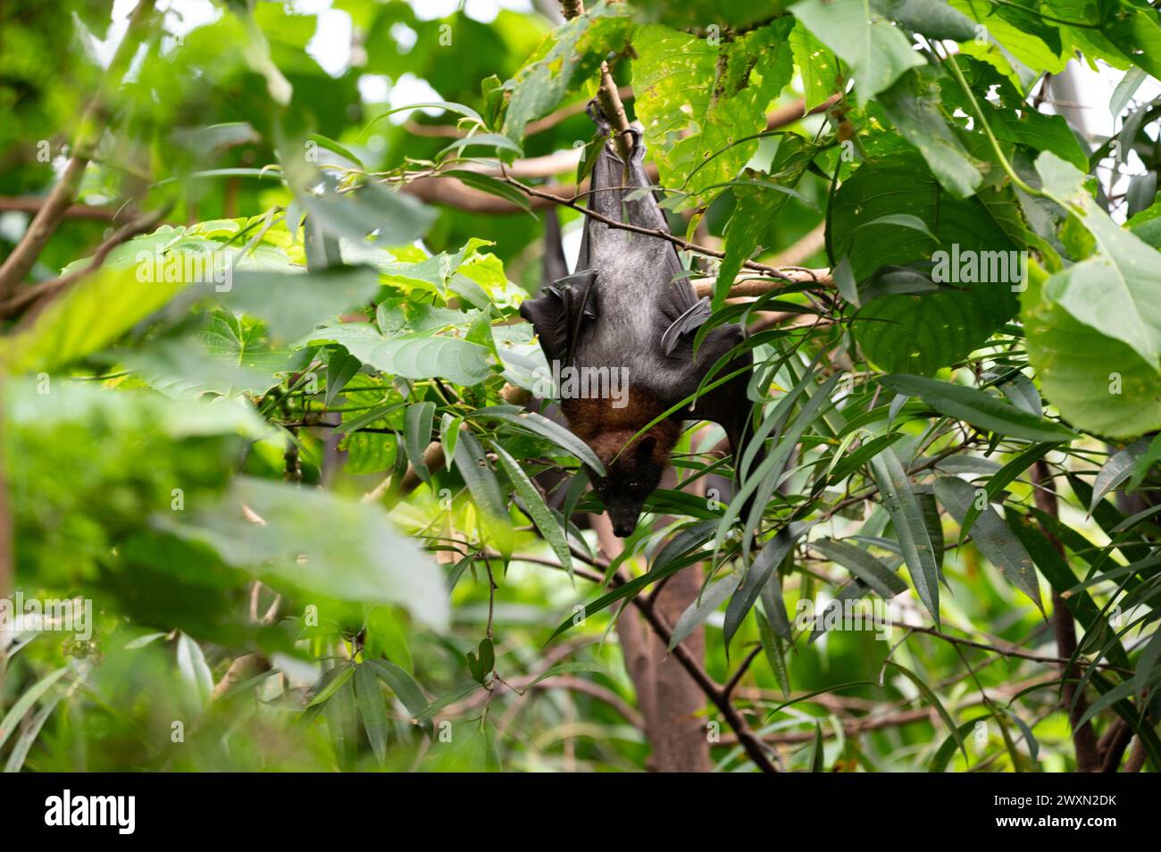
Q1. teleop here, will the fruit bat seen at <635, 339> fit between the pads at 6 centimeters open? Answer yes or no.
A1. no

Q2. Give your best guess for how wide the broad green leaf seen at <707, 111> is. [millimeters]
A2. 119 millimeters

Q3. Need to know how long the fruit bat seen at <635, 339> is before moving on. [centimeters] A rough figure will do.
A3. 32 centimeters

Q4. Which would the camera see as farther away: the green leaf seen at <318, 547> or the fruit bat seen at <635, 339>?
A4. the fruit bat

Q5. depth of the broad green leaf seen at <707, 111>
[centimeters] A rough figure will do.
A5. 94 centimeters

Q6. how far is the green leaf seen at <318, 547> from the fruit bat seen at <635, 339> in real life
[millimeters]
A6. 670 millimeters

